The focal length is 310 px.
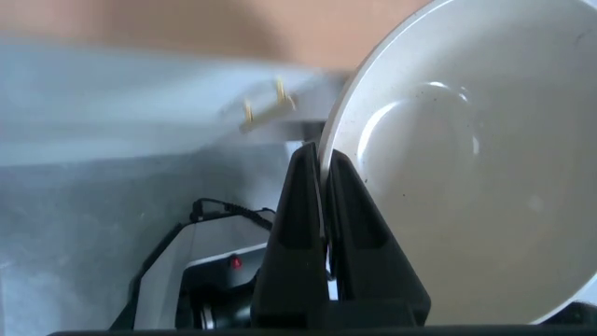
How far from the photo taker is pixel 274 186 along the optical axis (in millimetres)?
1020

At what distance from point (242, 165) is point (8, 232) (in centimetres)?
57.2

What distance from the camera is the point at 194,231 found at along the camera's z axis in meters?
0.70

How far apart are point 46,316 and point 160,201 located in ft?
1.24

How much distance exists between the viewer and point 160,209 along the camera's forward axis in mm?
850

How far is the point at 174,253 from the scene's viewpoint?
67.0 centimetres

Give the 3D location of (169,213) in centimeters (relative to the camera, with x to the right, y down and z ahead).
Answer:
(-36.6, 11.6, 86.1)

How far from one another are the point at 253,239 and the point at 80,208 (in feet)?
1.43

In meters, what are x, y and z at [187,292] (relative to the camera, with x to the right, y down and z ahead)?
(-0.247, 0.269, 0.679)

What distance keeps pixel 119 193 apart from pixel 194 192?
0.19 m

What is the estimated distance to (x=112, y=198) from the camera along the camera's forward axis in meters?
0.79

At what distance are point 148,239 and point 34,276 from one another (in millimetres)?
253

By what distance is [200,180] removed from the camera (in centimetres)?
90.1

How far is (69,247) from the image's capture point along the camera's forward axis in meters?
0.75

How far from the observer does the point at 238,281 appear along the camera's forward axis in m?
0.75

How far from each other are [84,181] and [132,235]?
0.18 m

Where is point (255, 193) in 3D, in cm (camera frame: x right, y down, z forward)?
(-13.9, 6.8, 98.2)

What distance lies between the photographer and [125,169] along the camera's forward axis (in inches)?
31.45
